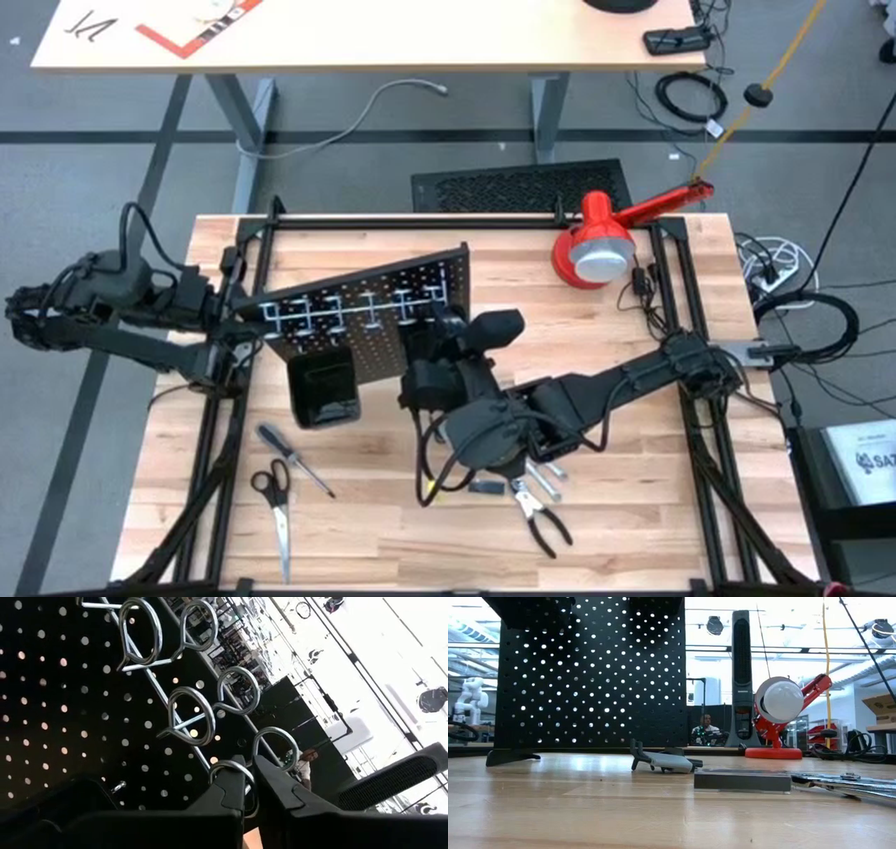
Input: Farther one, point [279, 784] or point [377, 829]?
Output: Point [279, 784]
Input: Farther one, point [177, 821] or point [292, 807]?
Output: Point [292, 807]
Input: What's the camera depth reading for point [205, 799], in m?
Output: Around 0.064 m
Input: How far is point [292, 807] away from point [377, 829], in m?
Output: Around 0.025 m
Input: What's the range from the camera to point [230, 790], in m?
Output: Around 0.068 m
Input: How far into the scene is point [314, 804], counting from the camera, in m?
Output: Around 0.061 m
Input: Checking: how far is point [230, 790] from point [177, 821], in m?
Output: Around 0.036 m
